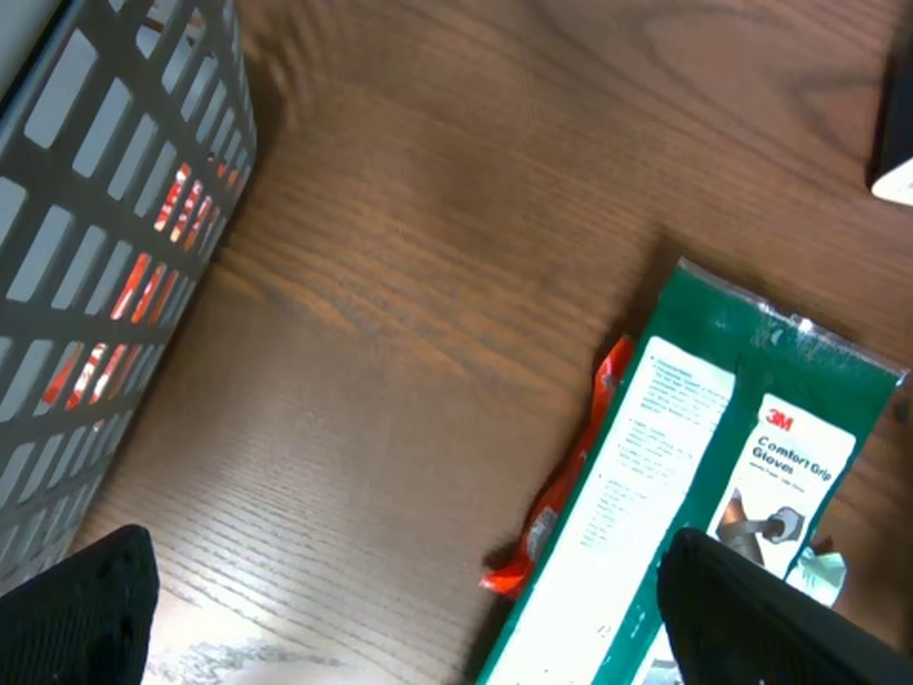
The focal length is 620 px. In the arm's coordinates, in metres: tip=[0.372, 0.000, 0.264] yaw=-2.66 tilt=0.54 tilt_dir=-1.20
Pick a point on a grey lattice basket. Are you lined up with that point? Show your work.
Grey lattice basket: at (0, 259)
Where the gripper would land: (369, 437)
Gap right in the image ≈ -0.090 m
Gap up in the image ≈ 0.055 m
Image right, in the arm's axes = (cos(yaw), sin(yaw)) = (cos(-2.66), sin(-2.66)) = (-0.886, -0.463)
Image up, in the arm's axes = (-sin(yaw), cos(yaw)) = (0.463, -0.886)
Move = gap right * image right + gap up * image up = -0.090 * (-0.886, -0.463) + 0.055 * (0.463, -0.886) = (0.105, -0.007) m
New position = tip + move = (0.372, 0.000) + (0.105, -0.007) = (0.477, -0.007) m
Length of the move = sqrt(0.105^2 + (-0.007)^2) = 0.105 m
Lined up (within 0.02 m)? 0.105 >= 0.02, so no
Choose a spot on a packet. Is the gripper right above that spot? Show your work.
Packet: at (752, 398)
Where the gripper would land: (369, 437)
Gap right in the image ≈ 0.204 m
Gap up in the image ≈ 0.025 m
Image right, in the arm's axes = (cos(yaw), sin(yaw)) = (cos(-2.66), sin(-2.66)) = (-0.886, -0.463)
Image up, in the arm's axes = (-sin(yaw), cos(yaw)) = (0.463, -0.886)
Move = gap right * image right + gap up * image up = 0.204 * (-0.886, -0.463) + 0.025 * (0.463, -0.886) = (-0.169, -0.117) m
New position = tip + move = (0.372, 0.000) + (-0.169, -0.117) = (0.203, -0.117) m
Length of the move = sqrt((-0.169)^2 + (-0.117)^2) = 0.206 m
Lined up (within 0.02 m)? 0.206 >= 0.02, so no
